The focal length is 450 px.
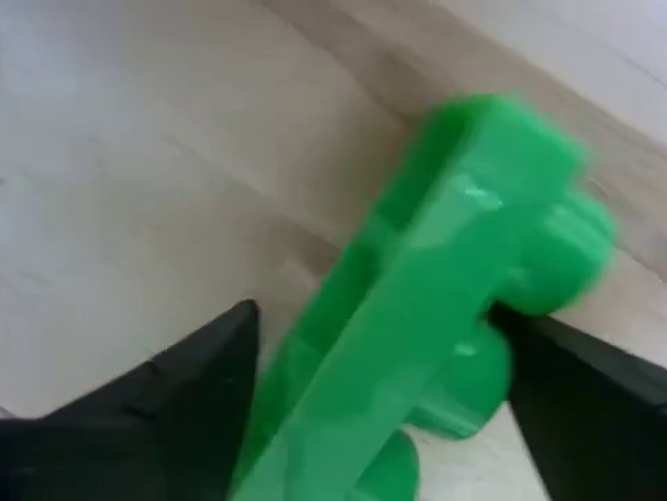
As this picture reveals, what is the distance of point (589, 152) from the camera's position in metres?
0.091

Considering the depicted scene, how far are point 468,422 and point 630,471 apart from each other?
1.19 inches

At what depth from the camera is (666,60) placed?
8.7cm

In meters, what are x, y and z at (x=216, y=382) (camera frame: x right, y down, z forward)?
(-0.020, 0.022, 0.078)

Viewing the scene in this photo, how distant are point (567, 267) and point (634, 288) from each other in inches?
1.13

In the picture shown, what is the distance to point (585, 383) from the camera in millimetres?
70

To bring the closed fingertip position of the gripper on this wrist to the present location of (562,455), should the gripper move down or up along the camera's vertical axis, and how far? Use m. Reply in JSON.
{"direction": "down", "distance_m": 0.018}

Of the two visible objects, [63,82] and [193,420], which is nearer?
[193,420]

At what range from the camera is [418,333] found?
79 mm

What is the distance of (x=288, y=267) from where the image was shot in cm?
9.8

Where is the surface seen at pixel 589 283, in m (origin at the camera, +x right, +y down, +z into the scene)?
(0.049, 0.006, 0.084)

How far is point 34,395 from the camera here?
0.106 meters

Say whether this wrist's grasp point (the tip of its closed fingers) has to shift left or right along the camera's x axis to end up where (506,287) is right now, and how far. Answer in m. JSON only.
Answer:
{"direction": "right", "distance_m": 0.020}

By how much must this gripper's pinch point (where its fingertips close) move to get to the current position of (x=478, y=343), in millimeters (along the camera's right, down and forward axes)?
(16, 0, -22)

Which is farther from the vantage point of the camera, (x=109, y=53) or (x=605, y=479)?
(x=109, y=53)

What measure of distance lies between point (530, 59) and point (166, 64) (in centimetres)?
7.2

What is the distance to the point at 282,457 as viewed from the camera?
84mm

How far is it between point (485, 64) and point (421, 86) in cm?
1.3

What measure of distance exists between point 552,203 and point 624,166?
0.029 metres

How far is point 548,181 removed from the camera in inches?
2.96

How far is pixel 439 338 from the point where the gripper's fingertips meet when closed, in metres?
0.030

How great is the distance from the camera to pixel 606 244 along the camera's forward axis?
0.084 meters

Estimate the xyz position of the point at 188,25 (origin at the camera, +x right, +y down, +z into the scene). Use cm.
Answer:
(-2.8, -4.3, 8.7)

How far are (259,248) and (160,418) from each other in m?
0.044
